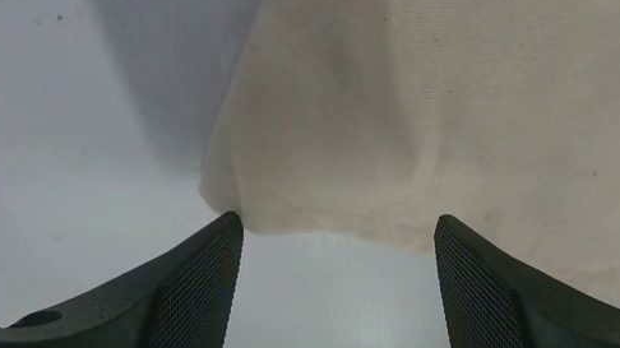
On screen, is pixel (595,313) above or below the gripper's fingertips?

In the picture, pixel (595,313) is below the gripper's fingertips.

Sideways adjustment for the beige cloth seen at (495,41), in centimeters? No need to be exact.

4 cm to the right, roughly.

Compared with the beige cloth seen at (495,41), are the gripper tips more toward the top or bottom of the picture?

The gripper tips are nearer the bottom of the picture than the beige cloth seen at (495,41).

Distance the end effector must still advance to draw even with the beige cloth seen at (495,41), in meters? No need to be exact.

Close to 0.02 m.

